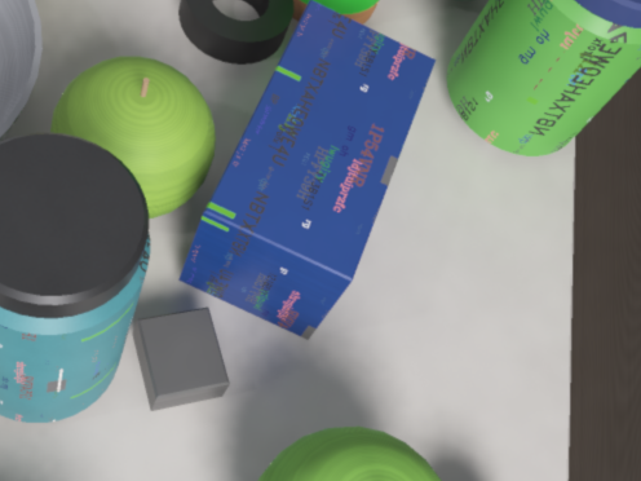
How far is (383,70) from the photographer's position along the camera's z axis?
1.456ft

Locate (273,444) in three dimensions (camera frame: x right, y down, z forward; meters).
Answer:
(-0.021, 0.090, 0.416)

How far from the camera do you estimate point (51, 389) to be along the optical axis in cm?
35.0

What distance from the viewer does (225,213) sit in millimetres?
384

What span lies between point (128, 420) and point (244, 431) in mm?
51

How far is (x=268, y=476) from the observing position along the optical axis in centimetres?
35.9

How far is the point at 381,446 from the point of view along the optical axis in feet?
1.17

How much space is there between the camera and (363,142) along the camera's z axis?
1.382 ft

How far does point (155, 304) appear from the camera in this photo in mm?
430

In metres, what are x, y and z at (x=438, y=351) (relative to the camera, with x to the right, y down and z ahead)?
(0.057, 0.054, 0.462)

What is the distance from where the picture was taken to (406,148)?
0.51m

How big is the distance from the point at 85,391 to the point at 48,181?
10.2 centimetres

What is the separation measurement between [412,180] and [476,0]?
0.14 meters

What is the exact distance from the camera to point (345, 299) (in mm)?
460

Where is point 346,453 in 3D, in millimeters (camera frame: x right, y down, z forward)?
(10, 79, 350)

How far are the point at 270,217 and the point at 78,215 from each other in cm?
10.5
